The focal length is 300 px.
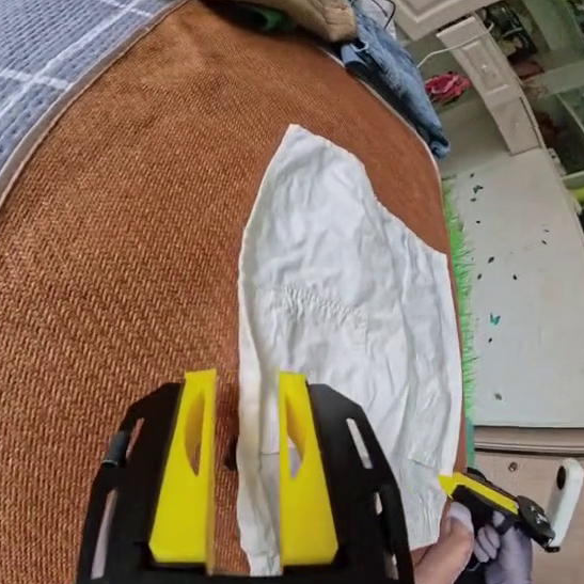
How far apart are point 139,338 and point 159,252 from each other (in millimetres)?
89

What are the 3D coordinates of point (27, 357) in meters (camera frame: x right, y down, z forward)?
(-0.206, 0.037, 0.173)

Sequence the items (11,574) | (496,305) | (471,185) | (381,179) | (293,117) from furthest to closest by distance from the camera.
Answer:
(471,185) > (496,305) > (381,179) > (293,117) > (11,574)

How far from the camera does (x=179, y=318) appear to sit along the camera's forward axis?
0.28 meters

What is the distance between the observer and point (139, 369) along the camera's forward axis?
0.23 meters

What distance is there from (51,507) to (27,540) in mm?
38

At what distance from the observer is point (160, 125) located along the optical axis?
0.34 m

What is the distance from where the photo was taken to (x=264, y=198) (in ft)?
1.29

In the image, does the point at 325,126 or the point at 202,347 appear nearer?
the point at 202,347

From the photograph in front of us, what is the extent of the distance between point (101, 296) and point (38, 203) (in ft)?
0.38

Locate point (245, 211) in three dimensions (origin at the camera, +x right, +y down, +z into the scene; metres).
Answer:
(-0.056, -0.101, 0.374)

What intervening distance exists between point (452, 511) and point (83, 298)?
0.81 meters

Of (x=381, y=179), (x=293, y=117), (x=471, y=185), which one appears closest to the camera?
(x=293, y=117)

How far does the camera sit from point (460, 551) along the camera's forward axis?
422mm

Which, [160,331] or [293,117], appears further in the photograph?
[293,117]

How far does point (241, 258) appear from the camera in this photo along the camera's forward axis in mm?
338

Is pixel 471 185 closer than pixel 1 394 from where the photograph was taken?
No

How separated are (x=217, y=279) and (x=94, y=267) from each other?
0.413 feet

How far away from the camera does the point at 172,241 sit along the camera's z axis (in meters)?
0.29

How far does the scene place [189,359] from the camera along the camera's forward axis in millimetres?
267

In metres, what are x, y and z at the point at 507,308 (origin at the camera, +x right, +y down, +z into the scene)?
(1.500, 0.016, 1.842)

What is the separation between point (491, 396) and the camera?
1711 millimetres

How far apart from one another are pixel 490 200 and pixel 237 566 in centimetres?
277.5
